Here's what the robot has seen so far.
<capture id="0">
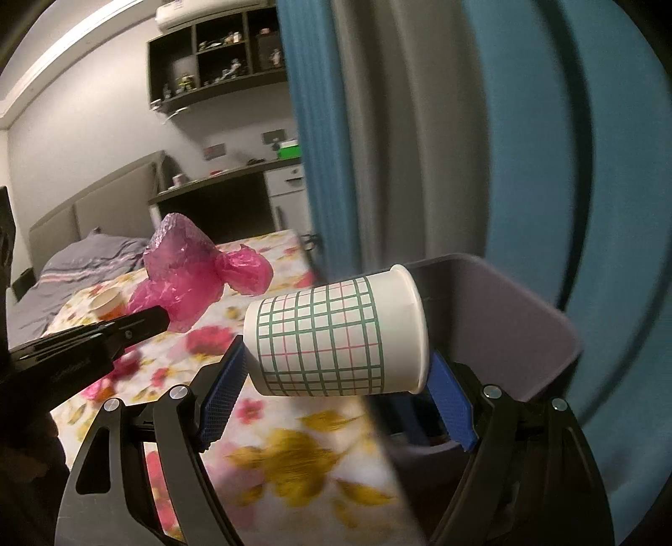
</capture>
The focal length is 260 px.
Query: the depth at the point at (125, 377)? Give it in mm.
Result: 252 millimeters, roughly.
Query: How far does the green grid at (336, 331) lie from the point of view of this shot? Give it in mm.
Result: The green grid at (336, 331) sits about 104 millimeters away.
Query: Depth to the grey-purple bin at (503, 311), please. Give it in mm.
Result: Depth: 286 millimeters.
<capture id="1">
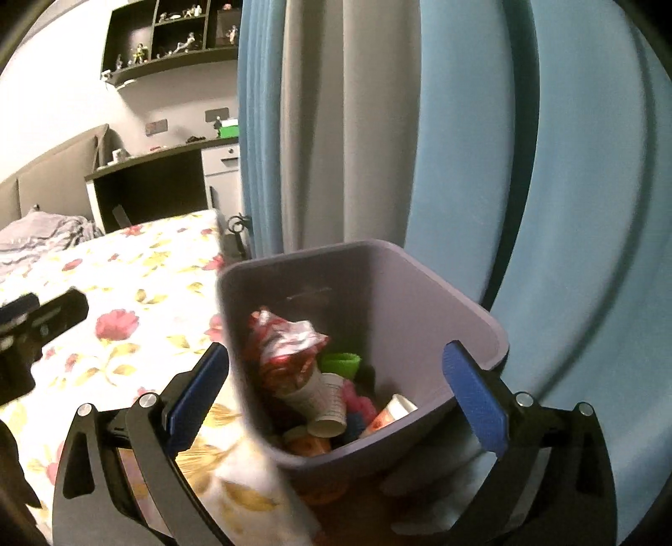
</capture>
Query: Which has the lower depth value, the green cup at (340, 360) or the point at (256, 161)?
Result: The green cup at (340, 360) is nearer the lens.
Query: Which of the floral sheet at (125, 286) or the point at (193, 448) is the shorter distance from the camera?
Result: The point at (193, 448).
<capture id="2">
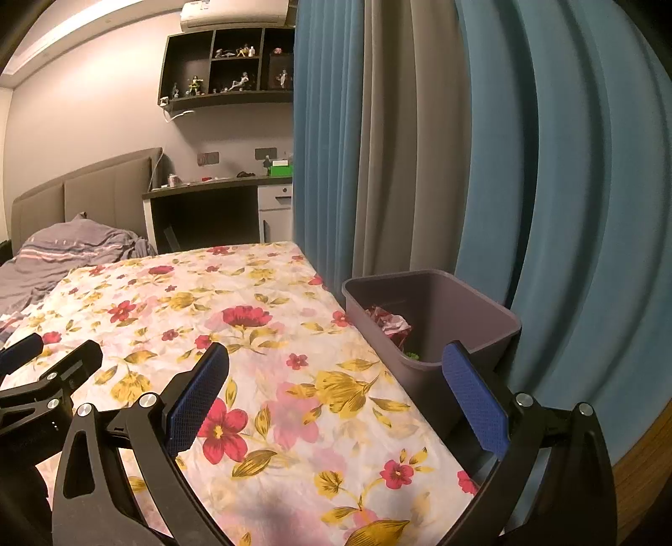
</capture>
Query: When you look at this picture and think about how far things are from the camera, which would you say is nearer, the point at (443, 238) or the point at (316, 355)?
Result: The closer one is the point at (316, 355).
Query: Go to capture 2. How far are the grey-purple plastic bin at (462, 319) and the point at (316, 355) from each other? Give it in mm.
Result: Just about 293 millimeters.
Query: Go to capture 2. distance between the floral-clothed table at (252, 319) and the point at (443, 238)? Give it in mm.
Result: 396 millimeters
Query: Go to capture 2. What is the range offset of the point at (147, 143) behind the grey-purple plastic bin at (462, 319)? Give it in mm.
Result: Depth difference is 986 millimeters.
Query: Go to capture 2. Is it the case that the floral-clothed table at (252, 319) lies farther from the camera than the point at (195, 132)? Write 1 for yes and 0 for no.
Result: 0
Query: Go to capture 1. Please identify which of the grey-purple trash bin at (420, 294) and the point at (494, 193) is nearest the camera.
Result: The point at (494, 193) is closest.
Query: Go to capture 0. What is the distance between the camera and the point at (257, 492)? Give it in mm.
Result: 143 millimeters, roughly.
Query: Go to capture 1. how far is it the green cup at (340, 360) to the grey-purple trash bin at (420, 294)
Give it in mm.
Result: The distance is about 183 millimeters.
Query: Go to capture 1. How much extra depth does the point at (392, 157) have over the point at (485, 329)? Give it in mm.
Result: 89 millimeters behind.
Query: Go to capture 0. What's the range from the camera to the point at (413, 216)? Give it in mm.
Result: The depth is 439 millimeters.
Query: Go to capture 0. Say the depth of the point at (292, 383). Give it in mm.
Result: Around 106 millimeters.
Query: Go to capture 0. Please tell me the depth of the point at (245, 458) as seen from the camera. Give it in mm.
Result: Maybe 171 millimeters.
